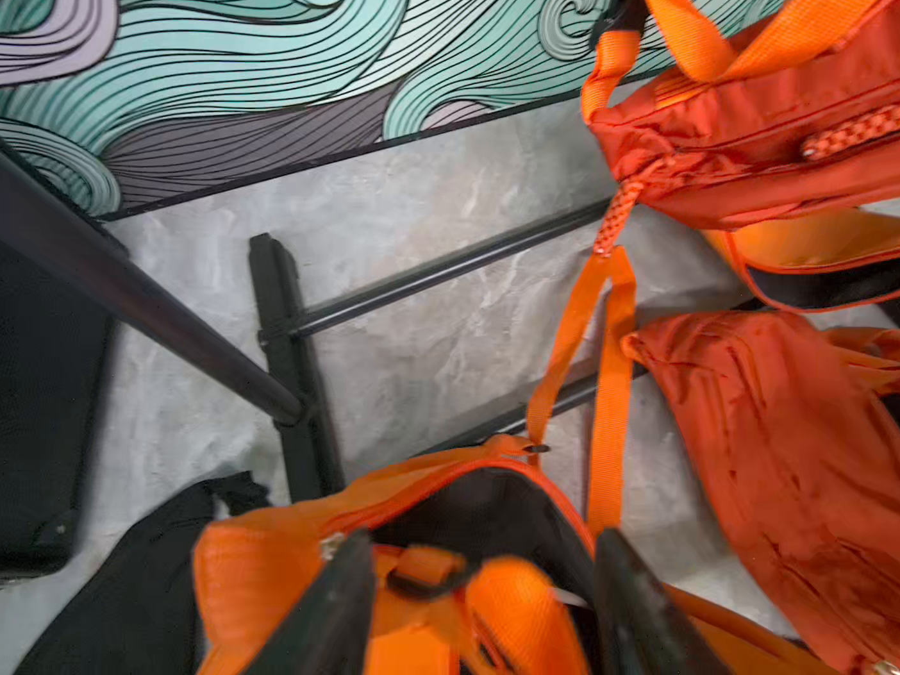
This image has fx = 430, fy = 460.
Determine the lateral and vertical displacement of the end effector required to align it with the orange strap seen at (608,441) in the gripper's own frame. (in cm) right: 10.4 cm, down: 17.3 cm
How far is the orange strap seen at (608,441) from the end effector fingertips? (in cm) ~28.9 cm
